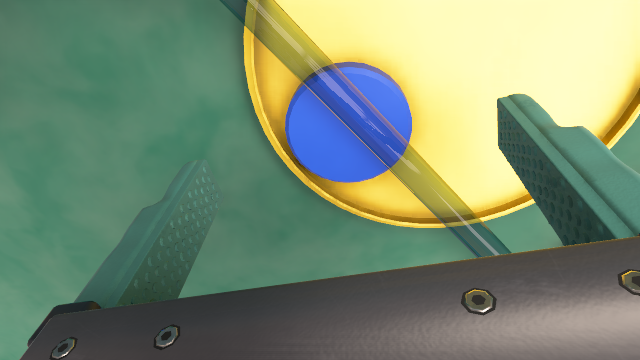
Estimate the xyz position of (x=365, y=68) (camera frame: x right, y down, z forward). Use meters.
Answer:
(0.020, -0.048, 0.169)

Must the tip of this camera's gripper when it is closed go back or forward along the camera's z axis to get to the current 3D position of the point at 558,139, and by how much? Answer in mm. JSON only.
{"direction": "back", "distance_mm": 47}

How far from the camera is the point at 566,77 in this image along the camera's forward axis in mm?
174

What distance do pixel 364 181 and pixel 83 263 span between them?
20.1 centimetres

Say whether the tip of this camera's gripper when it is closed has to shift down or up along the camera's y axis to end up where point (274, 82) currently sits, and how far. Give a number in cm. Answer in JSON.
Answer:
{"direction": "up", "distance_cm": 3.5}

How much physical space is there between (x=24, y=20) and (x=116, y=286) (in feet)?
0.495

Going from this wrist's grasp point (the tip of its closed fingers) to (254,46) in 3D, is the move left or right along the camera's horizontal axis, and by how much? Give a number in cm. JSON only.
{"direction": "left", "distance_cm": 4.0}

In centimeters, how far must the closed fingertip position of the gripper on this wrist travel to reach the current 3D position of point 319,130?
3.6

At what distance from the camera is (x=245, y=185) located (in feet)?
0.726

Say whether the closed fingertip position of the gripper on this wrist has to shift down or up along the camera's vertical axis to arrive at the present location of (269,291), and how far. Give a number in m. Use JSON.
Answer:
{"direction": "down", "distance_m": 0.030}

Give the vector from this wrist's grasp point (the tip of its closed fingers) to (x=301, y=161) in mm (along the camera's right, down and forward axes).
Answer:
(-20, 2, 42)

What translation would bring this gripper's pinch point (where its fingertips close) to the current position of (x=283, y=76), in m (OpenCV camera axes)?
(-0.027, -0.038, 0.030)

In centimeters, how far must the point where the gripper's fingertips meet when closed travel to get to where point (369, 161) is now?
4.2

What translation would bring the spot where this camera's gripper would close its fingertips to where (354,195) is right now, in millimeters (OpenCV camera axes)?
(9, 19, 64)

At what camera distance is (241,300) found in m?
0.069

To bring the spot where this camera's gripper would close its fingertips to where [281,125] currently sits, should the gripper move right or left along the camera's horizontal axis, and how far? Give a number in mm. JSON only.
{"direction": "left", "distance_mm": 30}

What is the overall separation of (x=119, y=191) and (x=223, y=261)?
0.251 feet

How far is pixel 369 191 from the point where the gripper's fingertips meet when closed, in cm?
6.7

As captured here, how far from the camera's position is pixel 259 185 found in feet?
0.724

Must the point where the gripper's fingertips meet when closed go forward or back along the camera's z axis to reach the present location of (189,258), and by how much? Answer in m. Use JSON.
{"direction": "back", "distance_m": 0.019}
